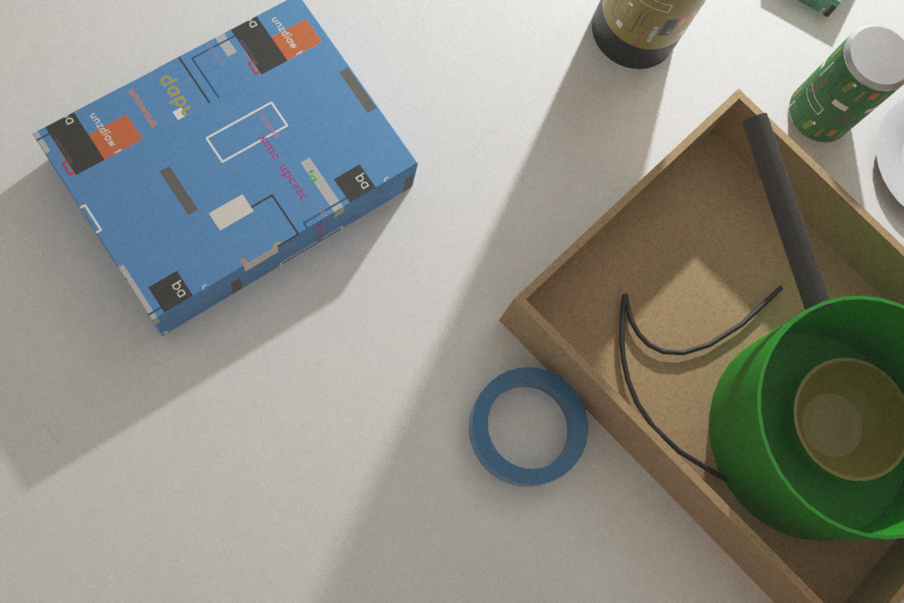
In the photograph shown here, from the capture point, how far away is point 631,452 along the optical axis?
92.2 centimetres

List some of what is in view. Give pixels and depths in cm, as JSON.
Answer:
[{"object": "pot", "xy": [787, 367], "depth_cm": 96.3}, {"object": "can", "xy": [849, 84], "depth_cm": 93.6}]

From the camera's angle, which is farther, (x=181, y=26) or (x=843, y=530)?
(x=181, y=26)

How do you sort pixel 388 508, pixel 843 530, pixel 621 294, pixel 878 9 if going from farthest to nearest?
pixel 878 9, pixel 621 294, pixel 388 508, pixel 843 530

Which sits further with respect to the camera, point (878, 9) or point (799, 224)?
point (878, 9)

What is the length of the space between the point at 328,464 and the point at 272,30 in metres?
0.392

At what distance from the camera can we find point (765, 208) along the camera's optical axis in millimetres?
1007

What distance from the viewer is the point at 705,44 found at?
41.35 inches

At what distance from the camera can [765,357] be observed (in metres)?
0.844

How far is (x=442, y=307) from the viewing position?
37.13 inches

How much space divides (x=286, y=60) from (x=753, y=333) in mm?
500

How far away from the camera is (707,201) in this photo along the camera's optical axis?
1001 mm

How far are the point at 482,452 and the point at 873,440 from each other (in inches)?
14.28

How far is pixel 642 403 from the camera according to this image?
94.0 centimetres

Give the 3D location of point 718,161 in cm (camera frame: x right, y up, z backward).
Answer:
(26.2, 13.8, -101.4)

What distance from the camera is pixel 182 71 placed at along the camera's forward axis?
910 mm

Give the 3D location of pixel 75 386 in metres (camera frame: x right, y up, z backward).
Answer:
(-0.323, -0.073, -0.884)

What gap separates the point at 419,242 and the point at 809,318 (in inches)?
13.99
